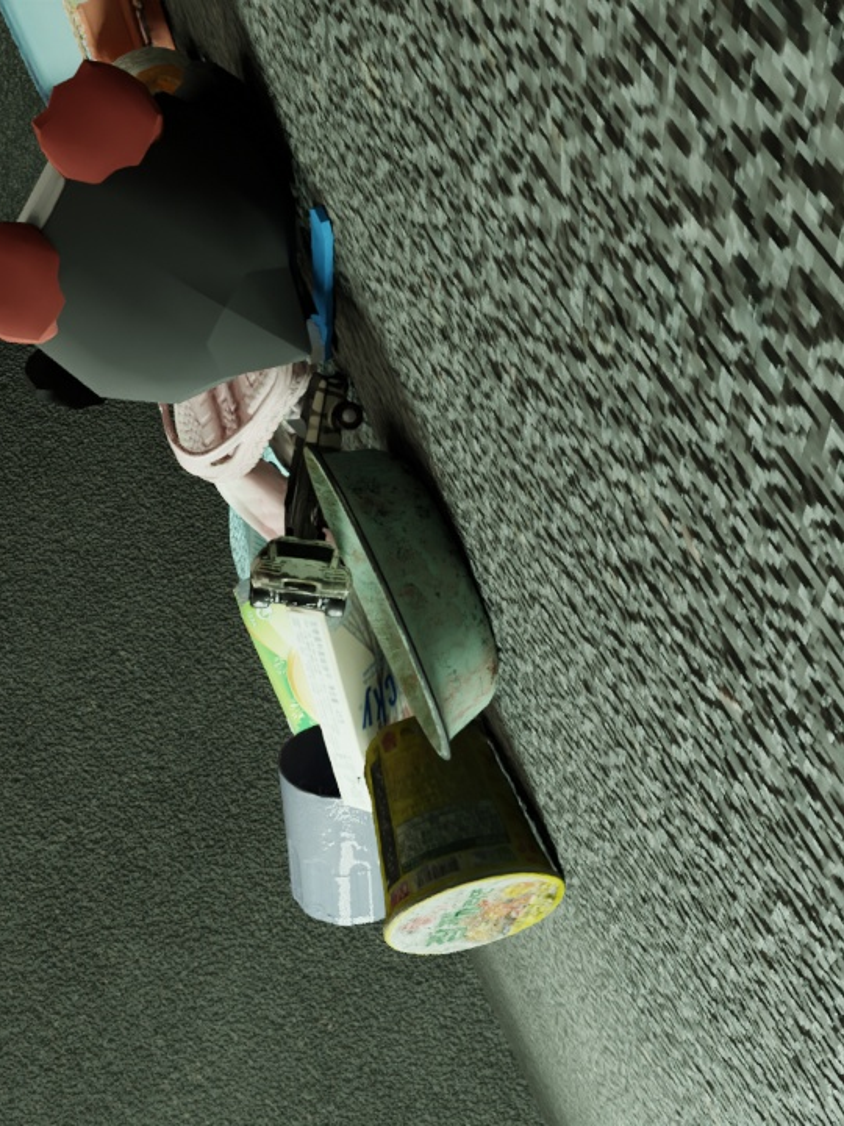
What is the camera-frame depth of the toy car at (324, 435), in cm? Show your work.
Edges: (343, 371), (291, 537)
True span across the line of sight ~ 8.9 cm
Apparent span = sqrt((343 - 291)**2 + (537 - 371)**2) = 174 px
Focal length ~ 1430 px
Distance = focal length * true span / apparent span = 1430 * 8.9 / 174 = 73.1 cm
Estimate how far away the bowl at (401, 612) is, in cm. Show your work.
Edges: (317, 448), (447, 760)
True span across the line of sight ~ 15.4 cm
Apparent span = sqrt((447 - 317)**2 + (760 - 448)**2) = 338 px
Distance = focal length * true span / apparent span = 1430 * 15.4 / 338 = 65.2 cm
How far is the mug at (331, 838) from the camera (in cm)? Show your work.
Edges: (316, 727), (341, 926)
True span across the line of sight ~ 13.1 cm
Apparent span = sqrt((341 - 316)**2 + (926 - 727)**2) = 201 px
Distance = focal length * true span / apparent span = 1430 * 13.1 / 201 = 93.2 cm
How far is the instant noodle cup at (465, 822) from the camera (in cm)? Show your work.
Edges: (470, 724), (470, 949)
True span across the line of sight ~ 12.2 cm
Apparent span = 949 - 724 = 225 px
Distance = focal length * true span / apparent span = 1430 * 12.2 / 225 = 77.5 cm
